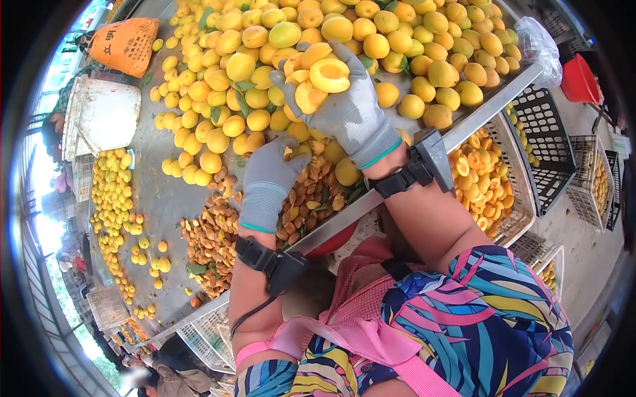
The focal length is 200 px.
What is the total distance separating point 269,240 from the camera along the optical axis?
0.881 ft

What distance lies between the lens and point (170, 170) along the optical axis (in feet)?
1.285

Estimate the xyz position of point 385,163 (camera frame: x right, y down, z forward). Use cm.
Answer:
(6.5, -4.7, 21.8)

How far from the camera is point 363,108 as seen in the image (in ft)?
0.650

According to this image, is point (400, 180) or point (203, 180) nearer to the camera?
point (400, 180)

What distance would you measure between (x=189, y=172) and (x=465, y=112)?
1.916ft

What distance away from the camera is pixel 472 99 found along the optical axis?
9.78 inches

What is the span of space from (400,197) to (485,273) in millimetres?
136

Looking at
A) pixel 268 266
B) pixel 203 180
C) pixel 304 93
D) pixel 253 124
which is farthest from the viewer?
pixel 203 180

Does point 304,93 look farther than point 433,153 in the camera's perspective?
Yes

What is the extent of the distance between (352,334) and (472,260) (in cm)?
17.7

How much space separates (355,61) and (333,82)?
0.134ft

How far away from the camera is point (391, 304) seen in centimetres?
24.1

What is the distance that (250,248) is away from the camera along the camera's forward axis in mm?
245

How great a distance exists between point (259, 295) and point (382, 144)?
25.1 centimetres

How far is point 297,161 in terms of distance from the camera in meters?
0.300

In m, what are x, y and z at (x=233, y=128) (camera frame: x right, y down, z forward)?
(-0.179, -0.148, 0.340)

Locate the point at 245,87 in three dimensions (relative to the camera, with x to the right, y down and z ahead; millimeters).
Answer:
(-141, -205, 289)

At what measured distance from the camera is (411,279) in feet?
0.833

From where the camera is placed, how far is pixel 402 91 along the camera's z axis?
32.8 centimetres

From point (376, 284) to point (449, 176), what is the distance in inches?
9.13

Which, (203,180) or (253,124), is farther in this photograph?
(203,180)

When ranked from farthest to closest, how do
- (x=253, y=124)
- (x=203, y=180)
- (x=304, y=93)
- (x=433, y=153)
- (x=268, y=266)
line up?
(x=203, y=180) → (x=253, y=124) → (x=268, y=266) → (x=304, y=93) → (x=433, y=153)
